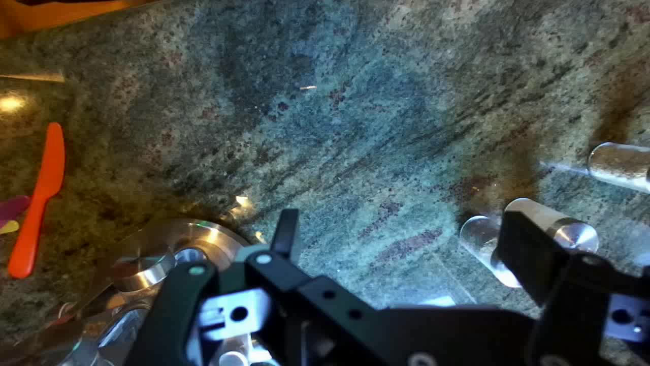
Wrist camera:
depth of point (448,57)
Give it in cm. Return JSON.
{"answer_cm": 38.7}
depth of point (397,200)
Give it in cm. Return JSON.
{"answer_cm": 41.6}
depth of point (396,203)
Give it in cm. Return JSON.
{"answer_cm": 41.7}
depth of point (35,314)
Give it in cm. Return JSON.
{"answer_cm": 41.9}
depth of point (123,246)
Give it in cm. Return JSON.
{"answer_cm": 39.8}
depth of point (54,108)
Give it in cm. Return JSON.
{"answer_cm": 37.5}
